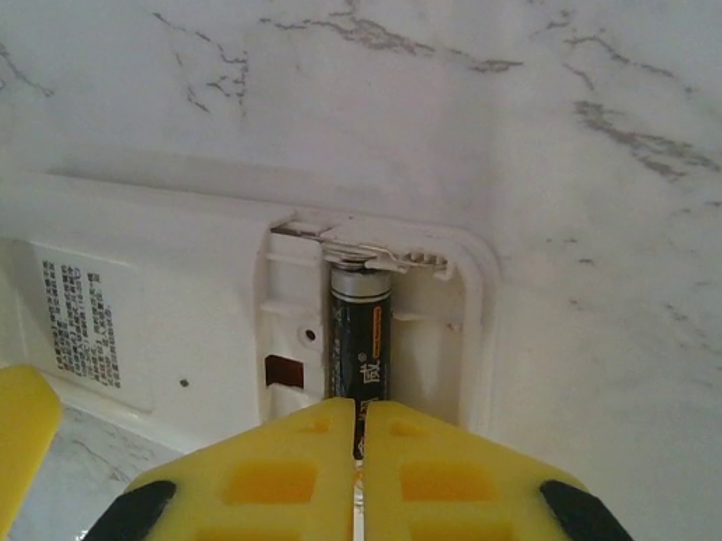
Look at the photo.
The jaws are nearer to one of the battery at pixel x=360, y=341 and the remote control at pixel x=161, y=278, namely the battery.
